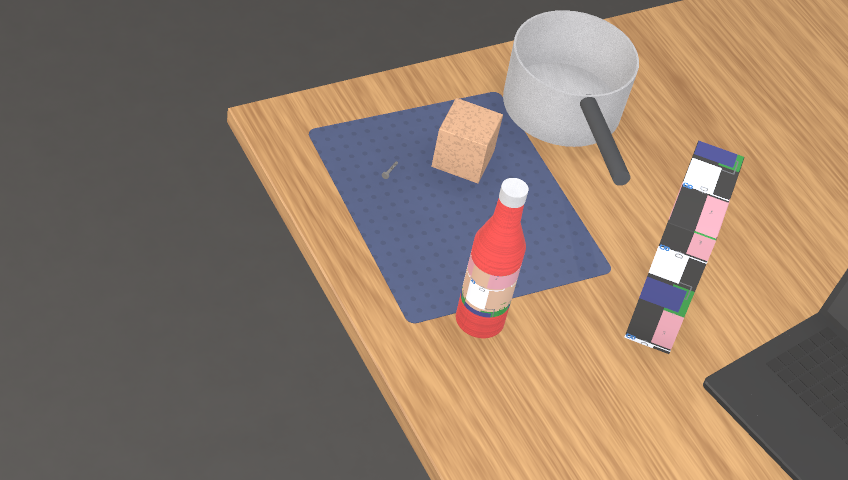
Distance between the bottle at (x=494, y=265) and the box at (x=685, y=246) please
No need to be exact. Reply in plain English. The real-world distance between the bottle at (x=494, y=265) and the box at (x=685, y=246) is approximately 0.2 metres.
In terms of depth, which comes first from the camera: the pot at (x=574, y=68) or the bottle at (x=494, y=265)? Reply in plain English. Of the pot at (x=574, y=68) and the bottle at (x=494, y=265), the camera is closer to the bottle.
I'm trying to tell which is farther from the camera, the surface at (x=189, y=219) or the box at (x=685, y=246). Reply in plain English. Of the surface at (x=189, y=219) and the box at (x=685, y=246), the one sitting further away is the surface at (x=189, y=219).
